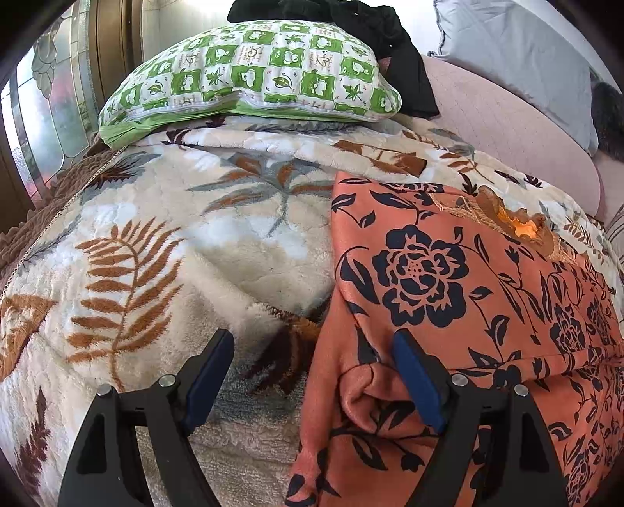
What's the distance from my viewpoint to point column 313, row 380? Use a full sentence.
The distance between the lens and point column 313, row 380 is 3.9 inches.
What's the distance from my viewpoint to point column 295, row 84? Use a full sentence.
The distance between the lens and point column 295, row 84 is 9.9 inches.
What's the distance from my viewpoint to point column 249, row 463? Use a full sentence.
The distance between the lens and point column 249, row 463 is 3.2 inches.
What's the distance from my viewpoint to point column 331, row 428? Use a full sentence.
The distance between the lens and point column 331, row 428 is 3.5 inches.
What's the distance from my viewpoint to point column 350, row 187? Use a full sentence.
The distance between the lens and point column 350, row 187 is 7.7 inches.
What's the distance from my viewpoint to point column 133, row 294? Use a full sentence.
The distance between the lens and point column 133, row 294 is 5.4 inches.
